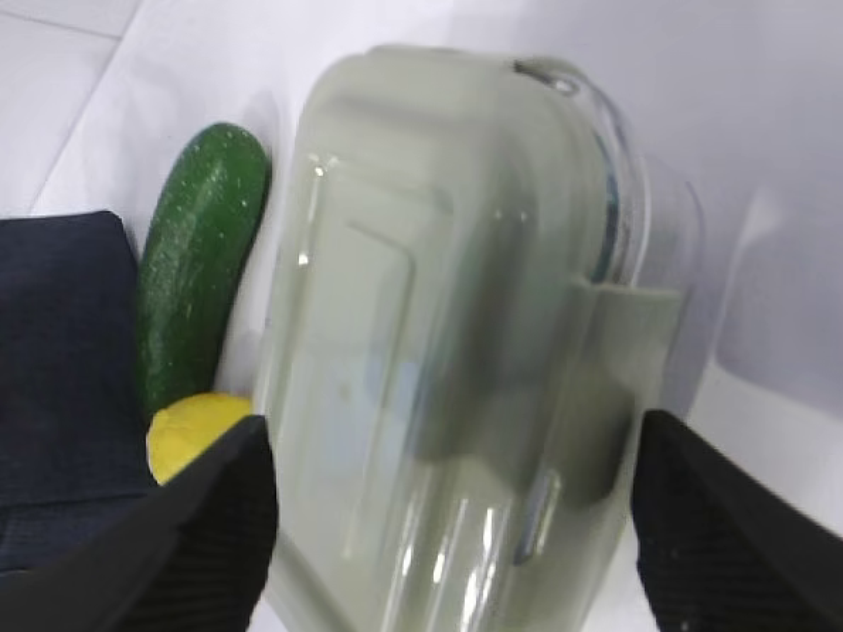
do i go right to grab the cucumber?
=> nope
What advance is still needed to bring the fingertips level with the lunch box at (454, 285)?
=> 0.7 cm
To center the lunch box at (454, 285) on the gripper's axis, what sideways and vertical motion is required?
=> right: 0.1 cm and up: 3.0 cm
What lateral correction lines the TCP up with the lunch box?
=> right: 0.1 cm
